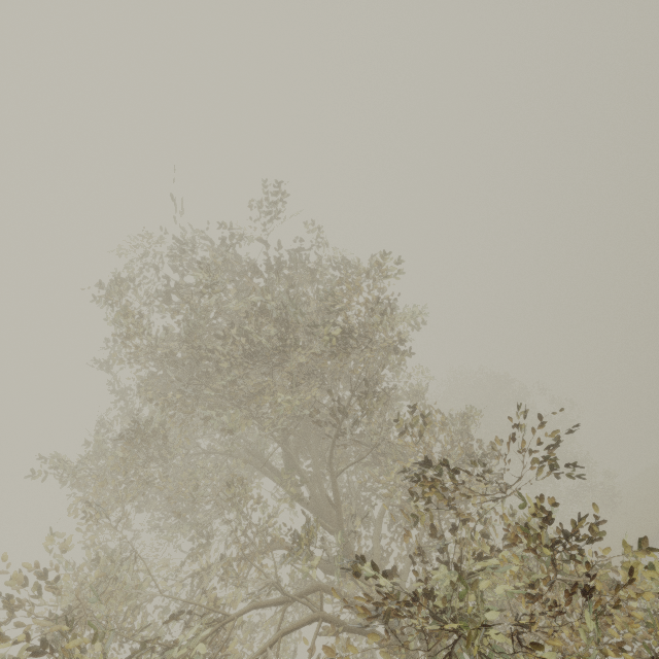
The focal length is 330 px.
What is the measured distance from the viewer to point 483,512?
5.48 m

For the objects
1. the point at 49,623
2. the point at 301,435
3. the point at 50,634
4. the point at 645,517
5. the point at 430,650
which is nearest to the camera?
the point at 49,623

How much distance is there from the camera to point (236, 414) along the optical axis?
683cm

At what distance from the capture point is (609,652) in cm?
306

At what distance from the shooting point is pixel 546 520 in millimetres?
3621

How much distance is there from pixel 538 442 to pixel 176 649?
5.42 metres

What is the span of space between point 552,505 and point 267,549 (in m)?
5.93

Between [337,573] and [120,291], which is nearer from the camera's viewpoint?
[337,573]

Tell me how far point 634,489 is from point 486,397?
19408 mm

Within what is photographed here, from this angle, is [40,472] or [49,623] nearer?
[49,623]

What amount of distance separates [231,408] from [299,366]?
184 cm

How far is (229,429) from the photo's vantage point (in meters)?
6.73

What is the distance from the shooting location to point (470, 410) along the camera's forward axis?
32.4 ft

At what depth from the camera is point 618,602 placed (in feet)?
10.4

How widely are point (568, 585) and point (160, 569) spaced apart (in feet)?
24.8

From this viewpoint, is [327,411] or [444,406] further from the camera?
[444,406]

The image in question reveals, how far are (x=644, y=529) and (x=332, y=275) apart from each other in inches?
1127

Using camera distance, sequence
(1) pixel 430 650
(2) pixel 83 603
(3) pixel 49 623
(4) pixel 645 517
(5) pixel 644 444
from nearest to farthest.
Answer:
(3) pixel 49 623
(1) pixel 430 650
(2) pixel 83 603
(4) pixel 645 517
(5) pixel 644 444

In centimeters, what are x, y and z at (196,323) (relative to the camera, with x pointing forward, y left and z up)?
(624, 253, 11)

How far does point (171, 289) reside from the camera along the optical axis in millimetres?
7031

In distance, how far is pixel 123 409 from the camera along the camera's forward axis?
30.2ft
